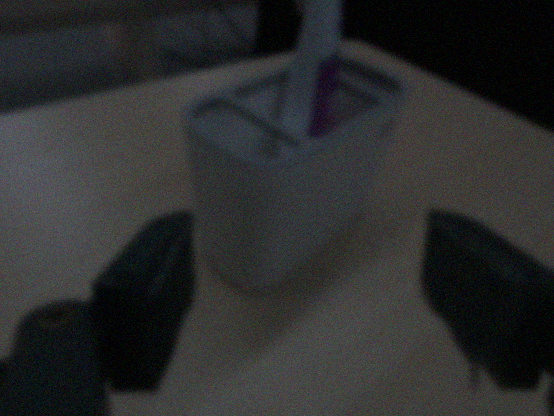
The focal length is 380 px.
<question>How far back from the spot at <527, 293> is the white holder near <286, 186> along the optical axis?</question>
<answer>123 mm</answer>
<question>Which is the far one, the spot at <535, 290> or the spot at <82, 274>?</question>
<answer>the spot at <82, 274></answer>
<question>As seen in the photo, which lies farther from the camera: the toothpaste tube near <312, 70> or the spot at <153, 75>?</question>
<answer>the spot at <153, 75></answer>
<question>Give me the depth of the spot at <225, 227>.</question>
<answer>221 mm</answer>
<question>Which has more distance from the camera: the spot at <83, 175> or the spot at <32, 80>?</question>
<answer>the spot at <32, 80></answer>
